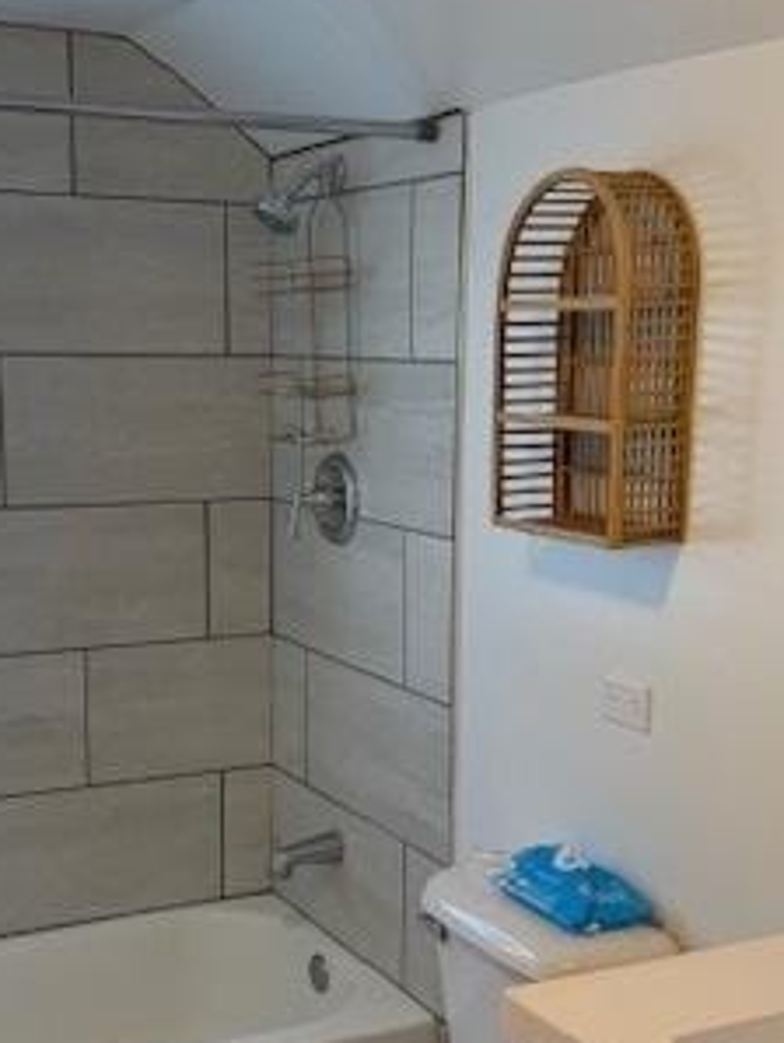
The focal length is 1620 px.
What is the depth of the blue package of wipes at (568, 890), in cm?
241.8
